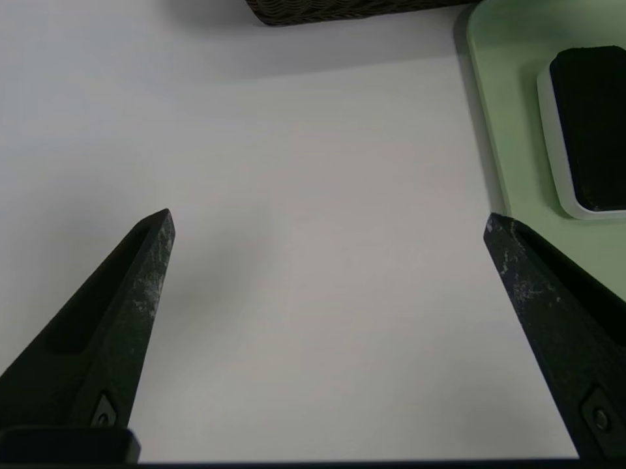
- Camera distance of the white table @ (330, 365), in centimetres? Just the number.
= 30
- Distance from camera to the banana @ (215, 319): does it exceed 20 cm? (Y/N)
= not in this picture
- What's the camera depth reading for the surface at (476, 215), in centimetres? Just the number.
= 32
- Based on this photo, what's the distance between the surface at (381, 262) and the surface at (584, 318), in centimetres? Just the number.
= 23
